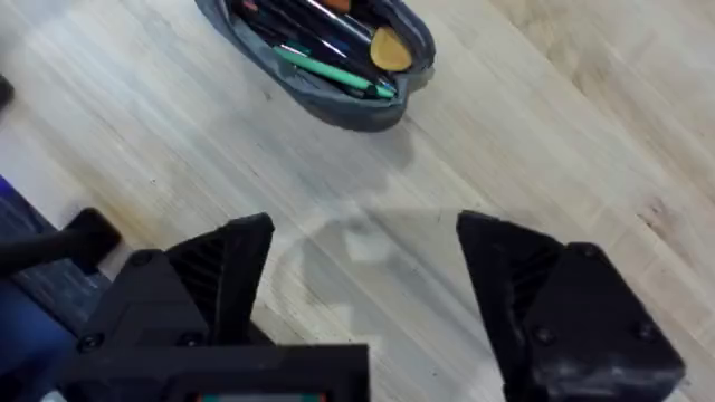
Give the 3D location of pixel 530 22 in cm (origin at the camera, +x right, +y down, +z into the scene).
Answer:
(15.9, -16.3, 38.7)

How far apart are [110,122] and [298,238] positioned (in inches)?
8.45

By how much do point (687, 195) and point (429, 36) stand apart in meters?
0.293

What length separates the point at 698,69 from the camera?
385 mm

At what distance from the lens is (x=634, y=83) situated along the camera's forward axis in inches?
15.22

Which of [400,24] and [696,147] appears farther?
[696,147]

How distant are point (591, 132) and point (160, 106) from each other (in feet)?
1.357

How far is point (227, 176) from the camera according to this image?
0.395m

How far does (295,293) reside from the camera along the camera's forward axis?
397 mm

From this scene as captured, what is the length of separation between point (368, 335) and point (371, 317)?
18mm

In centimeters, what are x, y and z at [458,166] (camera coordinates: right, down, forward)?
(9.2, -2.7, 39.1)

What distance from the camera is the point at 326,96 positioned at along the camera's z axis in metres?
0.307

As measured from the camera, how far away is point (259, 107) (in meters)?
0.393

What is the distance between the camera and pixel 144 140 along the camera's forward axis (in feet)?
1.296

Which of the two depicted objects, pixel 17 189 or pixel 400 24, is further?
pixel 17 189

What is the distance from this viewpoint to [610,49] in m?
0.386

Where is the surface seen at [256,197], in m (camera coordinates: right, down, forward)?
(-0.102, 0.002, 0.395)

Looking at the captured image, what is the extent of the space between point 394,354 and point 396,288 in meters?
0.065

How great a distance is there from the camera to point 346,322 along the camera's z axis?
0.397 m

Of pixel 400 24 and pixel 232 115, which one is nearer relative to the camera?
pixel 400 24

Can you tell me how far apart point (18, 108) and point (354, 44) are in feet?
1.092
